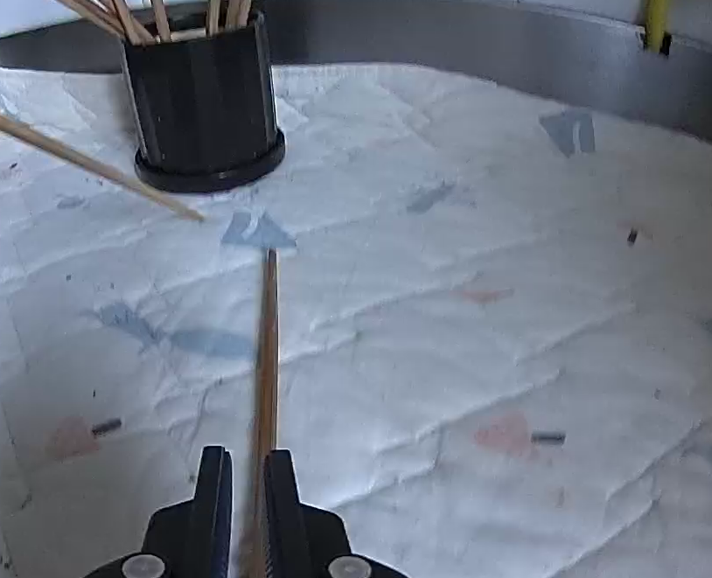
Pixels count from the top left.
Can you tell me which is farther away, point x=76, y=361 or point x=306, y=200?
Point x=306, y=200.
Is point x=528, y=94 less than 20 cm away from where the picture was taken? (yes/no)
No.
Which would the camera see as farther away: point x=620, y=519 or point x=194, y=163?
Point x=194, y=163.
